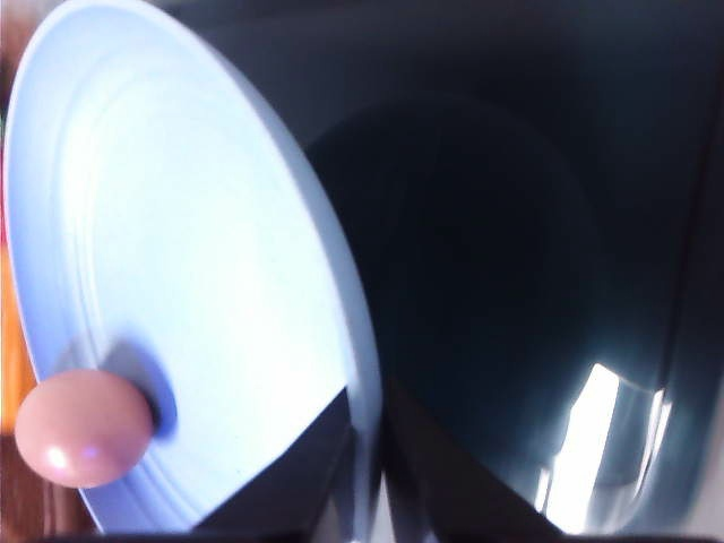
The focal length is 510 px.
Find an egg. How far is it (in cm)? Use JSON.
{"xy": [84, 423], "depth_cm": 17.6}
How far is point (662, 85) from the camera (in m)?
0.124
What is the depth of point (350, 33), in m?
0.176
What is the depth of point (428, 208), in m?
0.166
